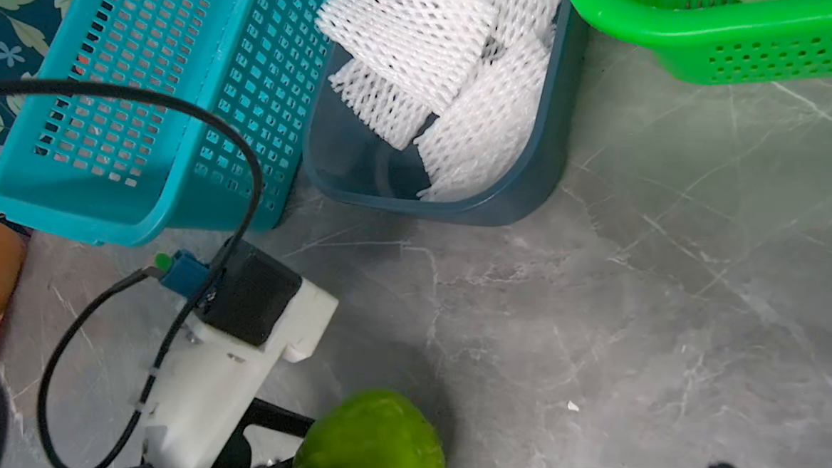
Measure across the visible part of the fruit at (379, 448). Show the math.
Real span: about 6.6 cm
Endpoints: (302, 444), (442, 452)
Span in the image = sqrt((442 - 302)^2 + (452 - 444)^2) = 140 px
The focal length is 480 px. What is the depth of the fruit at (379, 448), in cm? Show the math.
Depth = focal length * real span / span in the image = 480 * 6.6 / 140 = 22.6 cm
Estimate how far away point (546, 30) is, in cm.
28.9
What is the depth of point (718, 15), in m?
0.18
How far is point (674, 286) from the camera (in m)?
0.25
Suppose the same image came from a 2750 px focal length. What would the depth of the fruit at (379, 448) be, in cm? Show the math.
Depth = focal length * real span / span in the image = 2750 * 6.6 / 140 = 129.6 cm
